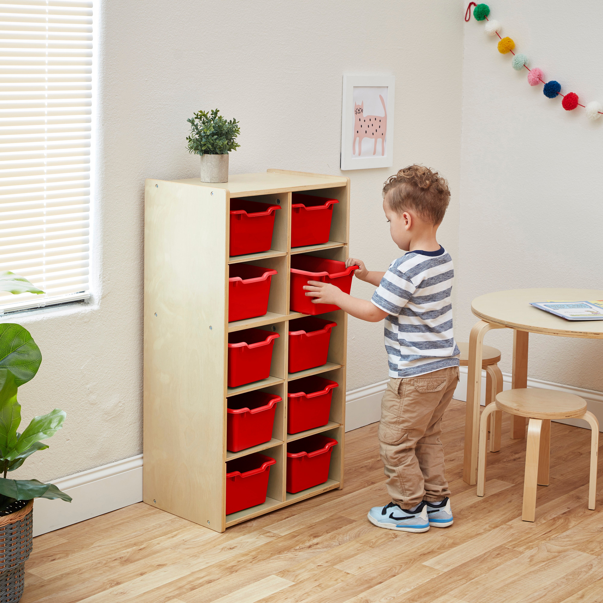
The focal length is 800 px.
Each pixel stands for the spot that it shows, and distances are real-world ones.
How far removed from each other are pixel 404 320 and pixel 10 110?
4.20 feet

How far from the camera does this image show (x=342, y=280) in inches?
102

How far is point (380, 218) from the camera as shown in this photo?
3477mm

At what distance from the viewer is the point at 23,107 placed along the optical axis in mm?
2258

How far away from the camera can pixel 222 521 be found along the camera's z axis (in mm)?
2445

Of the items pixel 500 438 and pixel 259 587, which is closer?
pixel 259 587

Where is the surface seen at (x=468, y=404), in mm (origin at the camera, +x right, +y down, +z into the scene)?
(610, 377, 2920)

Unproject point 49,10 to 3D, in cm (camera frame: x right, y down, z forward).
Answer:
(-72, -83, 227)

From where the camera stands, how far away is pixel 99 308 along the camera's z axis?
98.7 inches

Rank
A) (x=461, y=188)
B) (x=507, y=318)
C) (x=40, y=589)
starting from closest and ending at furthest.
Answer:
(x=40, y=589)
(x=507, y=318)
(x=461, y=188)

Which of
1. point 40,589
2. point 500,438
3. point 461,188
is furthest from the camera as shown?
point 461,188

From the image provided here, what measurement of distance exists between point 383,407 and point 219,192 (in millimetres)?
842

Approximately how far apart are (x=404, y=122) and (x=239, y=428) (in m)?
1.70

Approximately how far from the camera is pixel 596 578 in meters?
2.21

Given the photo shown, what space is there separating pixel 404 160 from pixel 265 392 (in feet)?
4.63

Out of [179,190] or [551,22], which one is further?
[551,22]

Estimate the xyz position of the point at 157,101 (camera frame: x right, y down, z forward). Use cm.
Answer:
(-46, -64, 256)

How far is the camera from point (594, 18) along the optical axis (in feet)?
10.8

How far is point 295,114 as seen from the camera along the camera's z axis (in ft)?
9.98

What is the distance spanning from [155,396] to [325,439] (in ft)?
2.07

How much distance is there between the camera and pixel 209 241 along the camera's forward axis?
2.33 metres

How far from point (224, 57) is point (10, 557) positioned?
1.72 meters

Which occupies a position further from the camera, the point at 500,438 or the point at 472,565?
the point at 500,438
